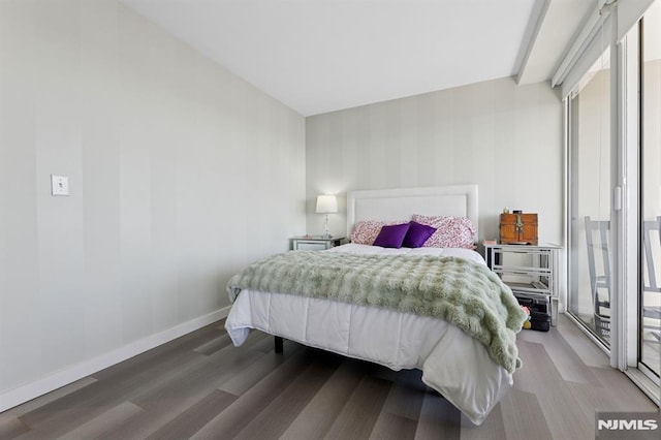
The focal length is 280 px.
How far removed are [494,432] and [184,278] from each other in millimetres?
2390

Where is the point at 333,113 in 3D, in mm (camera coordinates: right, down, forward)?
(38, -1555, 4016)

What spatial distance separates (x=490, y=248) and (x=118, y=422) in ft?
10.4

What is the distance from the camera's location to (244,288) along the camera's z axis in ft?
6.17

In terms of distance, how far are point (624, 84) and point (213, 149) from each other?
315 centimetres

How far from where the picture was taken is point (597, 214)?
2.22m

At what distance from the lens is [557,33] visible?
2.23 meters

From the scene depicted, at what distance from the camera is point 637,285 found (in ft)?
5.61

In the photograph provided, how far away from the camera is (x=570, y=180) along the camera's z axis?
9.26 ft

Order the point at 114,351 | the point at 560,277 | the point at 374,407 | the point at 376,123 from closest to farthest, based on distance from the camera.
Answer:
the point at 374,407 < the point at 114,351 < the point at 560,277 < the point at 376,123

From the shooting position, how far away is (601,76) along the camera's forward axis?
7.08 ft

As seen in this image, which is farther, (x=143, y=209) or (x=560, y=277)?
(x=560, y=277)

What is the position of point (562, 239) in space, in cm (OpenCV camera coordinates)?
(244, 20, 290)

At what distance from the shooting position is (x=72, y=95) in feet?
5.74

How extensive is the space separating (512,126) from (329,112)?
231cm

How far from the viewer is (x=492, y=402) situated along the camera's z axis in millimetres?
1192

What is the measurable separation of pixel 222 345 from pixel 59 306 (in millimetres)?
1050

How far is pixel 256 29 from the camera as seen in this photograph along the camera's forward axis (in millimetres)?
2285

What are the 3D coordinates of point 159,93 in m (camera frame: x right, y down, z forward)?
(-1.39, -1.03, 2.25)

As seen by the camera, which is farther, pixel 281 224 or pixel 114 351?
pixel 281 224

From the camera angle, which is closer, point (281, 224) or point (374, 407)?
point (374, 407)

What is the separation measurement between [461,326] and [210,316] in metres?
2.31

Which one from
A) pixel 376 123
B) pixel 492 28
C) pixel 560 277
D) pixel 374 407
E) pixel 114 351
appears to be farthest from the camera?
pixel 376 123
